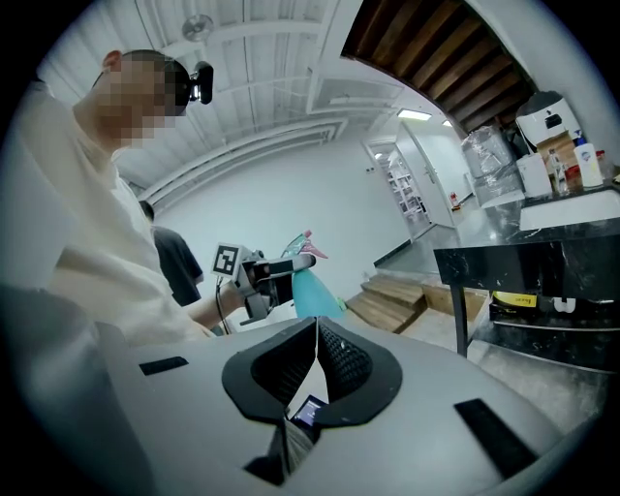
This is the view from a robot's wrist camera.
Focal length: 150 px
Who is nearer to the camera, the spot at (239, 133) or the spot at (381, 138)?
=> The spot at (239, 133)
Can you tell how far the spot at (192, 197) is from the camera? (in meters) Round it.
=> Approximately 1.7 m
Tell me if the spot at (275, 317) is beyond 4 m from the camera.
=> Nope
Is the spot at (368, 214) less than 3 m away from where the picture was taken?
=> Yep
